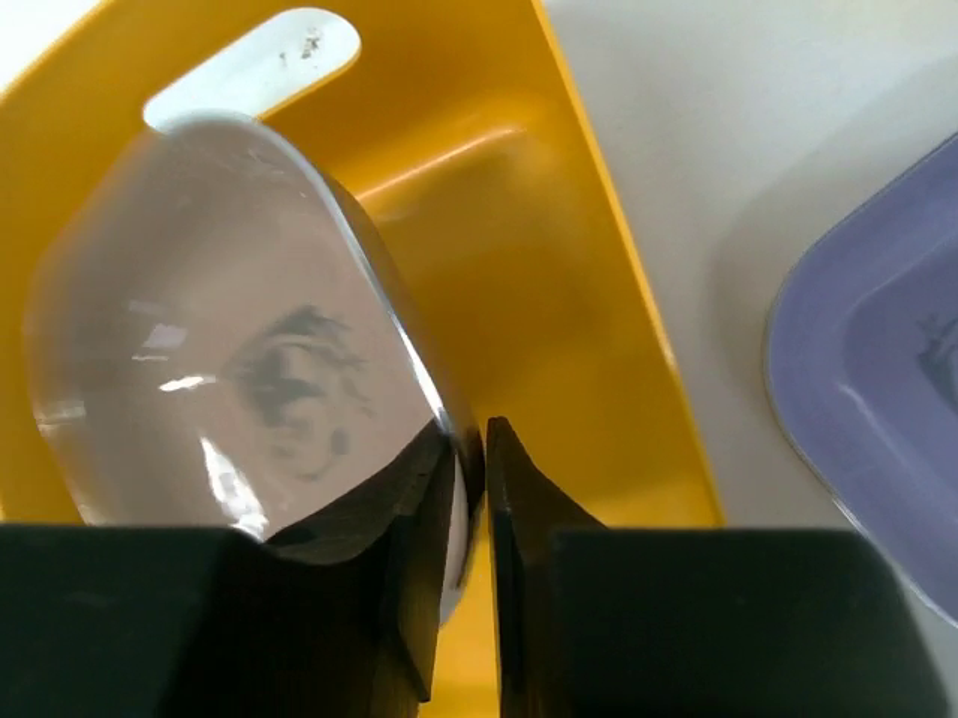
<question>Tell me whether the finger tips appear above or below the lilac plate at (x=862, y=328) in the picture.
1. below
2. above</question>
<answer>1</answer>
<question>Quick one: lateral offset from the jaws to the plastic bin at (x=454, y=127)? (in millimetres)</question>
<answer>Left by 10 mm</answer>
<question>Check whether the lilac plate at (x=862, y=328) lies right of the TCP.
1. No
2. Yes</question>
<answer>2</answer>
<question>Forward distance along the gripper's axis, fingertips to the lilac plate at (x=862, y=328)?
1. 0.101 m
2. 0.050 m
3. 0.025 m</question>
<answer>2</answer>
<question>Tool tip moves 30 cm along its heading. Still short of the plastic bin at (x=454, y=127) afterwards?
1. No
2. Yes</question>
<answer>1</answer>
